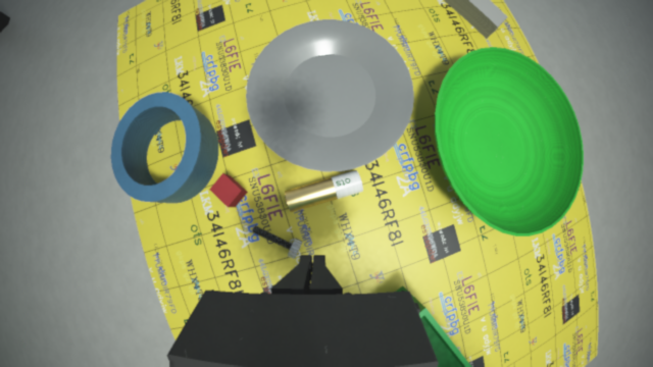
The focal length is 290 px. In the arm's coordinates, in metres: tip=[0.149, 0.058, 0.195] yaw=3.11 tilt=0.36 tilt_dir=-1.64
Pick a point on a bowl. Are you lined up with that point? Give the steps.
Bowl: at (508, 141)
Spot straight below the gripper: (317, 241)
Offset right in the image ~ 0.215 m
Offset up in the image ~ 0.101 m
Image right, in the arm's axes = (cos(yaw), sin(yaw)) = (cos(3.11), sin(3.11)) = (-1.000, 0.032)
Image up, in the arm's axes = (-sin(yaw), cos(yaw)) = (-0.032, -1.000)
Move = offset right * image right + offset up * image up = 0.215 * (-1.000, 0.032) + 0.101 * (-0.032, -1.000) = (-0.218, -0.094) m
Target = tip + move = (0.149, 0.058) + (-0.218, -0.094) = (-0.069, -0.036) m
Distance to move = sqrt((-0.218)**2 + (-0.094)**2) = 0.237 m
Lined up (within 0.02 m)? 0.237 >= 0.02, so no
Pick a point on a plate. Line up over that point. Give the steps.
Plate: at (330, 95)
Spot straight below the gripper: (317, 241)
Offset right in the image ~ 0.013 m
Offset up in the image ~ 0.144 m
Image right, in the arm's axes = (cos(yaw), sin(yaw)) = (cos(3.11), sin(3.11)) = (-1.000, 0.032)
Image up, in the arm's axes = (-sin(yaw), cos(yaw)) = (-0.032, -1.000)
Move = offset right * image right + offset up * image up = 0.013 * (-1.000, 0.032) + 0.144 * (-0.032, -1.000) = (-0.018, -0.144) m
Target = tip + move = (0.149, 0.058) + (-0.018, -0.144) = (0.131, -0.086) m
Distance to move = sqrt((-0.018)**2 + (-0.144)**2) = 0.145 m
Lined up already (within 0.02 m)? 0.145 >= 0.02, so no
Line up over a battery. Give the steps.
Battery: at (323, 191)
Spot straight below the gripper: (317, 241)
Offset right in the image ~ 0.007 m
Offset up in the image ~ 0.047 m
Image right, in the arm's axes = (cos(yaw), sin(yaw)) = (cos(3.11), sin(3.11)) = (-1.000, 0.032)
Image up, in the arm's axes = (-sin(yaw), cos(yaw)) = (-0.032, -1.000)
Move = offset right * image right + offset up * image up = 0.007 * (-1.000, 0.032) + 0.047 * (-0.032, -1.000) = (-0.009, -0.047) m
Target = tip + move = (0.149, 0.058) + (-0.009, -0.047) = (0.140, 0.011) m
Distance to move = sqrt((-0.009)**2 + (-0.047)**2) = 0.048 m
Lined up already (within 0.02 m)? 0.048 >= 0.02, so no
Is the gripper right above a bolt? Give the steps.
Bolt: at (280, 241)
Spot straight below the gripper: (317, 241)
Offset right in the image ~ -0.035 m
Offset up in the image ~ 0.001 m
Image right, in the arm's axes = (cos(yaw), sin(yaw)) = (cos(3.11), sin(3.11)) = (-1.000, 0.032)
Image up, in the arm's axes = (-sin(yaw), cos(yaw)) = (-0.032, -1.000)
Move = offset right * image right + offset up * image up = -0.035 * (-1.000, 0.032) + 0.001 * (-0.032, -1.000) = (0.035, -0.002) m
Target = tip + move = (0.149, 0.058) + (0.035, -0.002) = (0.184, 0.056) m
Distance to move = sqrt(0.035**2 + (-0.002)**2) = 0.035 m
Lined up (within 0.02 m)? 0.035 >= 0.02, so no
